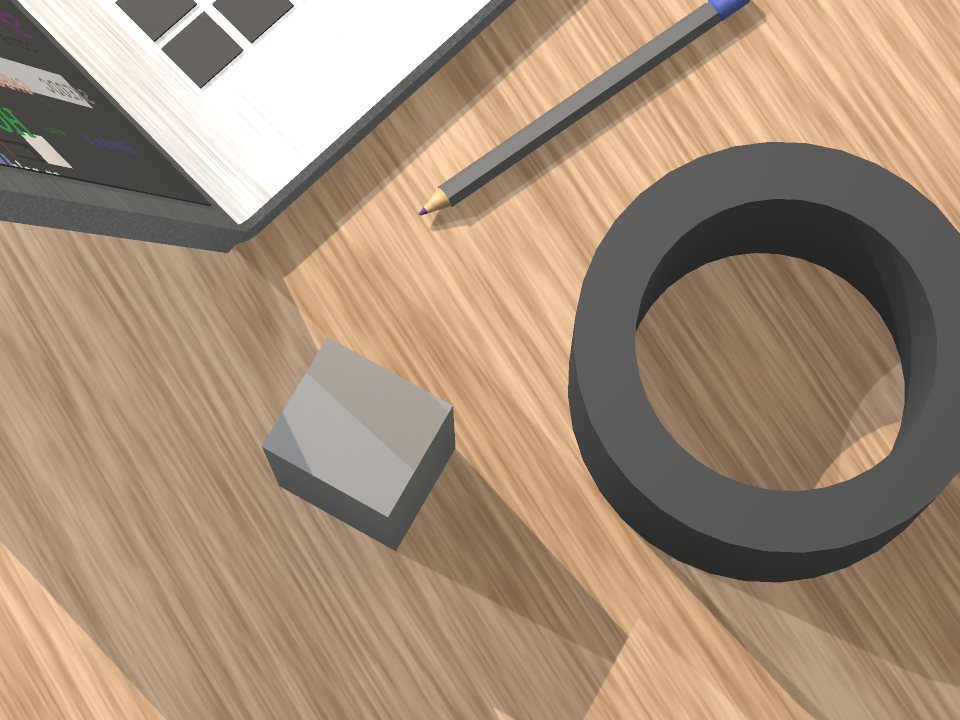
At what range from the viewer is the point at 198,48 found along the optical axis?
649mm

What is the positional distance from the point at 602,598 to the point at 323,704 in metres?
0.08

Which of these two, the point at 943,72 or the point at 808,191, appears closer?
the point at 808,191

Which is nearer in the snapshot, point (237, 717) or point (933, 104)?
point (237, 717)

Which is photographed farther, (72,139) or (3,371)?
(3,371)

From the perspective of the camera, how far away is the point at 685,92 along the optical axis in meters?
0.66

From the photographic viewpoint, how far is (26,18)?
641 millimetres

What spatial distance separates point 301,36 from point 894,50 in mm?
166

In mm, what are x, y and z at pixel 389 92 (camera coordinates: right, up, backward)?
(-25, 73, -647)

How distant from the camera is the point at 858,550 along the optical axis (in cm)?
59.7

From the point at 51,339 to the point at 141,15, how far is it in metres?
0.09

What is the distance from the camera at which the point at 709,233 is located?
617 millimetres

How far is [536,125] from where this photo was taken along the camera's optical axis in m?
0.65

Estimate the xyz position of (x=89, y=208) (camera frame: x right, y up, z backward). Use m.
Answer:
(-0.089, 0.035, -0.538)

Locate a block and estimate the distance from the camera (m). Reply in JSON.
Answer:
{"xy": [361, 443], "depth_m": 0.584}

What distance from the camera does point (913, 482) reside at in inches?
22.96

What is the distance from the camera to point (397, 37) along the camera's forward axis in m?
0.65

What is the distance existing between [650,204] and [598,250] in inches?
0.72
